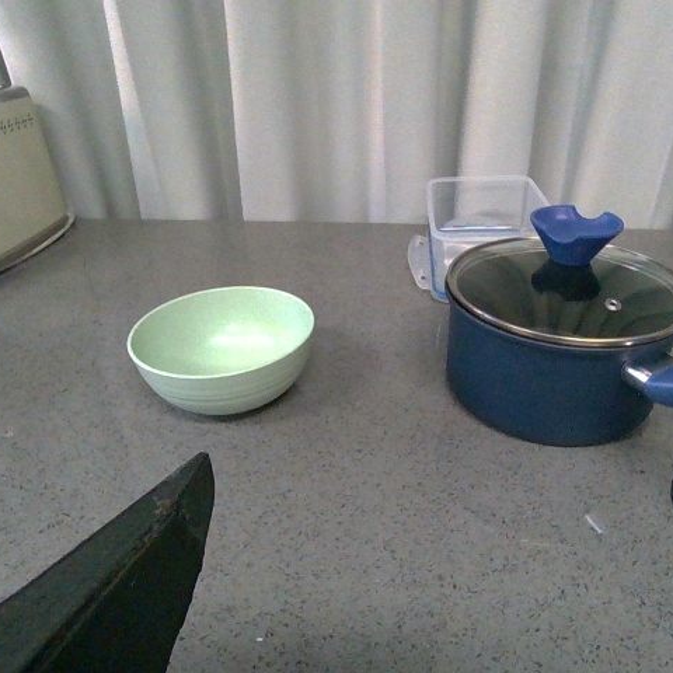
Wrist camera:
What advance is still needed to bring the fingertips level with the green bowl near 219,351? Something like 0.324 m.
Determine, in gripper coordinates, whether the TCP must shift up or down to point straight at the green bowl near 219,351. Go down.
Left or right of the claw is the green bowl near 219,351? From what I can see, left.
